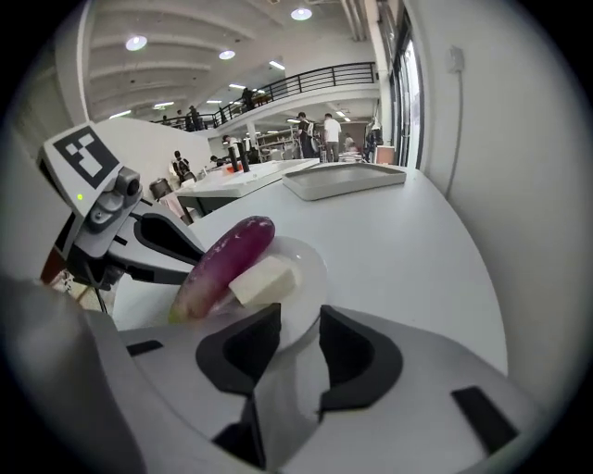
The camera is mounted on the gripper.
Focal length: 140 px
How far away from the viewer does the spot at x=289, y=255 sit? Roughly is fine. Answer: Roughly 0.15 m.
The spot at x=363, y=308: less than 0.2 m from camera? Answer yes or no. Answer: yes
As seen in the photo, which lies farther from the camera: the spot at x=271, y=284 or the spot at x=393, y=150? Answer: The spot at x=393, y=150, it's more distant.
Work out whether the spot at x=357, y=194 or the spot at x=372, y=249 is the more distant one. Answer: The spot at x=357, y=194, it's more distant.
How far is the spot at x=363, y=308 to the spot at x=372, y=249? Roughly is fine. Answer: My estimate is 0.09 m.
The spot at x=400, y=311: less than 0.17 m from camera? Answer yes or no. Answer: yes
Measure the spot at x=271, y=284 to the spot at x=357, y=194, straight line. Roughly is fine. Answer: Around 0.32 m, point to point.
